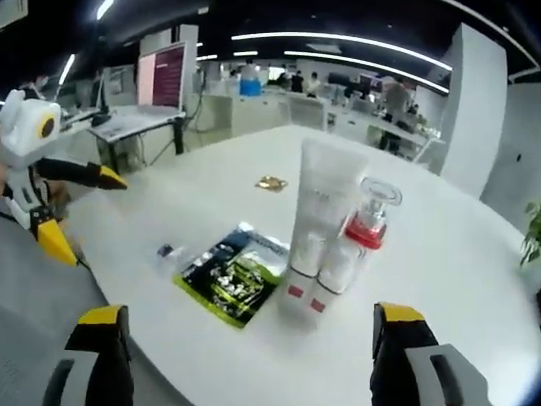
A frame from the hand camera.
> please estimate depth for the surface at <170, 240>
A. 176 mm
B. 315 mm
B
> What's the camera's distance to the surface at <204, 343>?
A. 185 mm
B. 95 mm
A
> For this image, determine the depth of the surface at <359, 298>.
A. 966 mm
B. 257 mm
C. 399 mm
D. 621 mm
B
